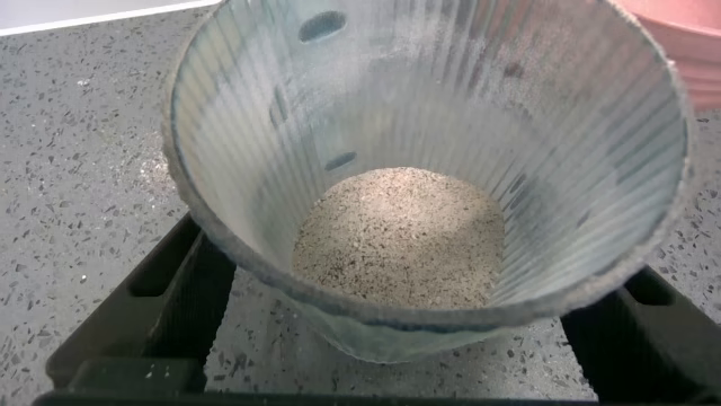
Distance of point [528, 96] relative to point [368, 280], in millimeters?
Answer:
From point [368, 280] to point [528, 96] it is 86 mm.
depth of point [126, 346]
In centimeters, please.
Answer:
From the viewpoint of this photo, point [126, 346] is 6.4 cm away.
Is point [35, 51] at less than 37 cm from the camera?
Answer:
Yep
